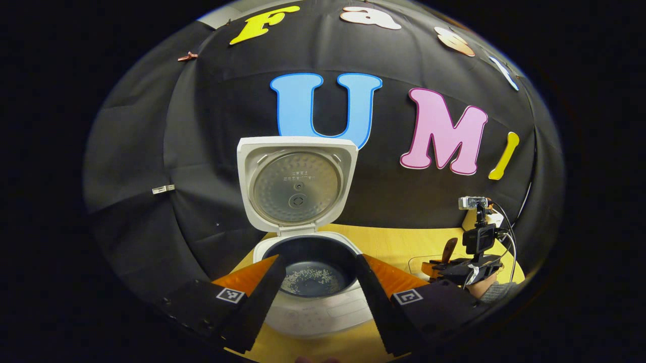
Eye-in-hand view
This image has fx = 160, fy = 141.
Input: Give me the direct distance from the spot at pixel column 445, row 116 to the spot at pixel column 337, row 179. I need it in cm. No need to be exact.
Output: 42 cm
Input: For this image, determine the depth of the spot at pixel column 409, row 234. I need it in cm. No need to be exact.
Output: 61 cm
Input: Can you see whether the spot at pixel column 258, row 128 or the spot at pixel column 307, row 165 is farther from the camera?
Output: the spot at pixel column 258, row 128
